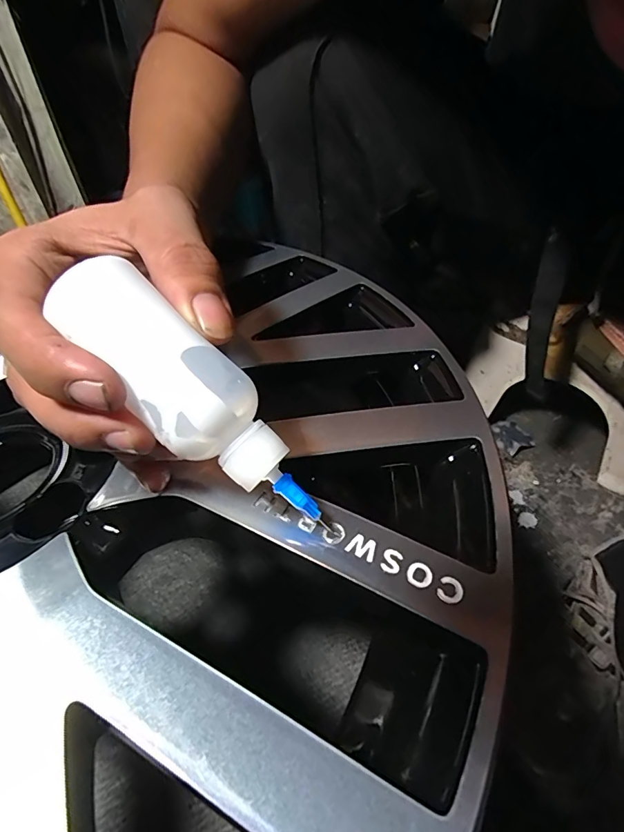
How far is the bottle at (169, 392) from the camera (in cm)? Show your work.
Edge pixels: (68, 269), (328, 529)
Actual span: about 11.7 cm
Apparent span = sqrt((328 - 68)^2 + (529 - 269)^2) = 368 px
Focal length: about 440 px
Distance from the camera = focal length * actual span / apparent span = 440 * 11.7 / 368 = 14.0 cm
